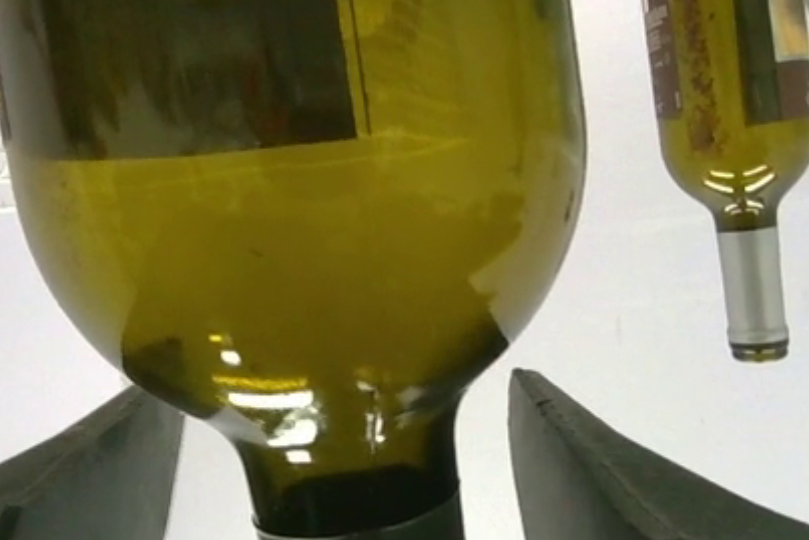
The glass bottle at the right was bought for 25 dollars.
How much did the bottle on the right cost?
It cost 25 dollars.
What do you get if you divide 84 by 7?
12
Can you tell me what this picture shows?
Two greenish-yellow glass bottles appear neck-down against a pale background, with the larger one's neck between two dark gripper jaws.
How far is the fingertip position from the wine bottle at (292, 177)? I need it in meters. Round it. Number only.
0.07
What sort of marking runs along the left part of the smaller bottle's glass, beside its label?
Brownish speckled blotches
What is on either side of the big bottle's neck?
The dark gripper jaws
